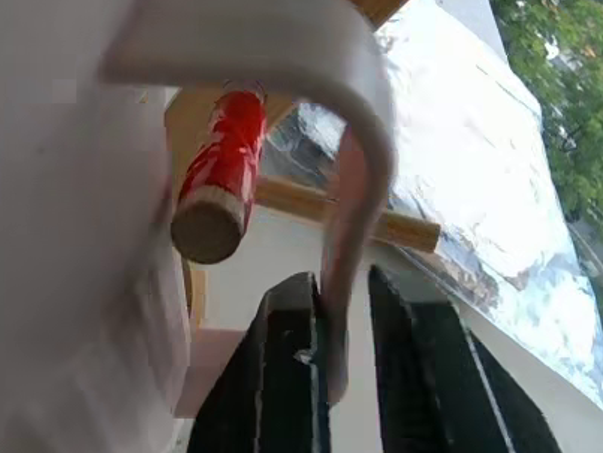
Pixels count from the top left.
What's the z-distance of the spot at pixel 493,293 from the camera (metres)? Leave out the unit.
0.357
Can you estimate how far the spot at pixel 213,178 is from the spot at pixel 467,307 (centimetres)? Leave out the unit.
32.0
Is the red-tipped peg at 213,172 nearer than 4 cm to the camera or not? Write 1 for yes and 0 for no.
0
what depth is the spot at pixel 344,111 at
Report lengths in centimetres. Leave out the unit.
6.3
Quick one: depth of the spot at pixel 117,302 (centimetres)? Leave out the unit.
8.4
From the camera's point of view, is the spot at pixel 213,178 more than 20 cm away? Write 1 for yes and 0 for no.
0
